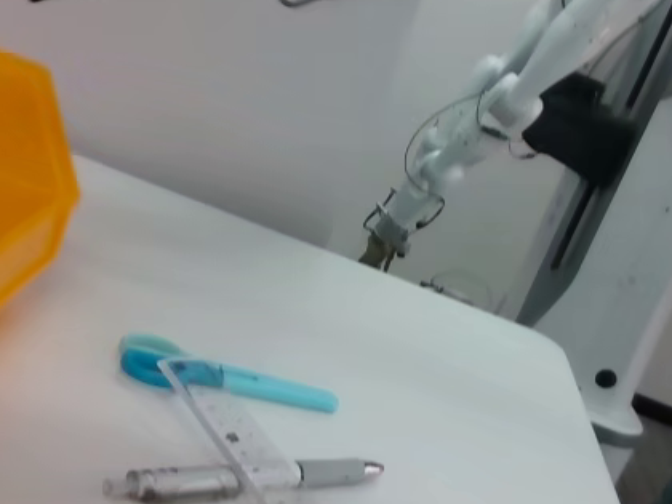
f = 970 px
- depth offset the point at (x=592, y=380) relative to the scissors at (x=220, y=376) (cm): 159
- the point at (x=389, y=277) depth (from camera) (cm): 78
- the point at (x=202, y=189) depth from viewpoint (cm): 83
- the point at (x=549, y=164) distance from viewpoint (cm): 232
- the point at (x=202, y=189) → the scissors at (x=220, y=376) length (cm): 36
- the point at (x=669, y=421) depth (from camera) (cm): 292
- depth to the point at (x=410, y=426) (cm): 55
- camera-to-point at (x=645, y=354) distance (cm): 208
